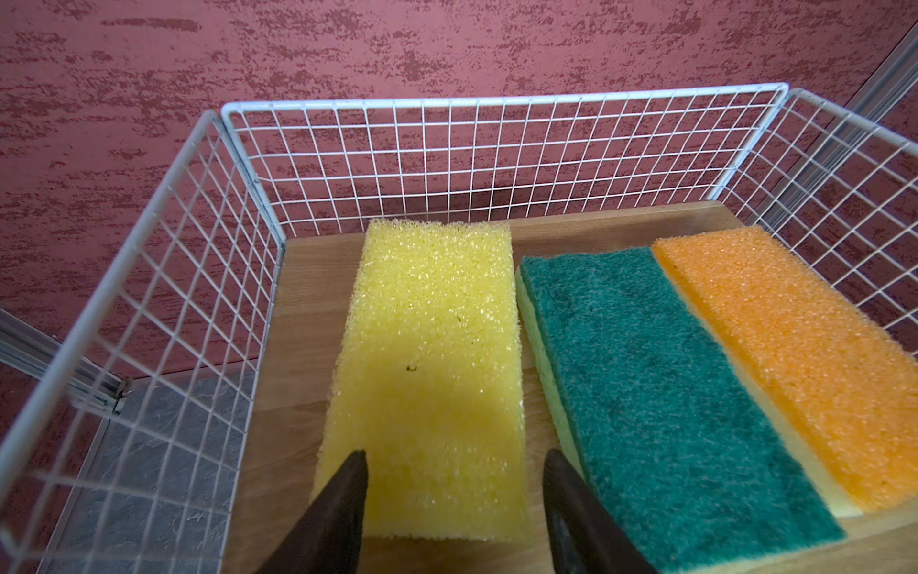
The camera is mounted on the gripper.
[request] How broad is the yellow foam sponge seen at (x=425, y=405)? Report lengths in centimeters. Reply in plain English.
[reply] That'd be about 6.6 cm.
[request] From the image, estimate how long the yellow foam sponge seen at (x=425, y=405) really is. Report lengths in centimeters. Reply in plain English.
[reply] About 11.5 cm, I think.
[request] Could you work out the distance between the dark green sponge seen at (x=699, y=483) and the yellow foam sponge seen at (x=425, y=405)? Report lengths in centimeters. Reply in plain English.
[reply] Around 9.0 cm.
